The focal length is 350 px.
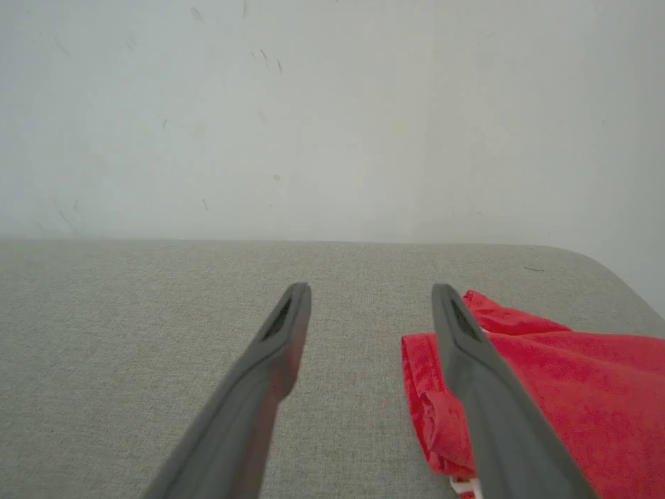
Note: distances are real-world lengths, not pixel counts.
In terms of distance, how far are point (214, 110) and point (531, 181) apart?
477 mm

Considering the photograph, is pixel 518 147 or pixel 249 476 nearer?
pixel 249 476

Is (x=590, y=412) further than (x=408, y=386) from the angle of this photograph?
No

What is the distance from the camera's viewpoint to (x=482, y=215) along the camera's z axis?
534 millimetres

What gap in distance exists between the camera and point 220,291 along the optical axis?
1.113 ft

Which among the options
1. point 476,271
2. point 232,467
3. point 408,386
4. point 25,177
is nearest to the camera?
point 232,467

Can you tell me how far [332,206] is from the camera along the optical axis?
568mm

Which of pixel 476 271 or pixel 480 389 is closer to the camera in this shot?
pixel 480 389

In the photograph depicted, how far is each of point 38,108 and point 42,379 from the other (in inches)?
19.49

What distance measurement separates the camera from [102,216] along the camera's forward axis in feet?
2.13

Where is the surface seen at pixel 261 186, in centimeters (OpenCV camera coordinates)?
(-11.2, -10.0, 56.8)

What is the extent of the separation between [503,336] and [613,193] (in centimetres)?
42.3

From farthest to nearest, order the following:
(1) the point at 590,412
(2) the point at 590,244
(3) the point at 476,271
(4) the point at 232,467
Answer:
(2) the point at 590,244, (3) the point at 476,271, (1) the point at 590,412, (4) the point at 232,467

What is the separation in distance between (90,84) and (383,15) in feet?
1.39

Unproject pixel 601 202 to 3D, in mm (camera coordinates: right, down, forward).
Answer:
(415, -73, 492)

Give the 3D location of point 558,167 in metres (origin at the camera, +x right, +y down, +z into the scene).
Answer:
(0.333, -0.122, 0.478)

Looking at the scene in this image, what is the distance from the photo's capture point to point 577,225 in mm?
517

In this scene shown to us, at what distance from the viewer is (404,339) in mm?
256

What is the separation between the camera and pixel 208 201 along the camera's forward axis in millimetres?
597

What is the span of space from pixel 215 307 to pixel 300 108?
31.2 cm

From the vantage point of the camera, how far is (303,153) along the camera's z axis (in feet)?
1.74

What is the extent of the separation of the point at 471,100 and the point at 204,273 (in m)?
0.40

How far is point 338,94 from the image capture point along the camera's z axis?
478mm
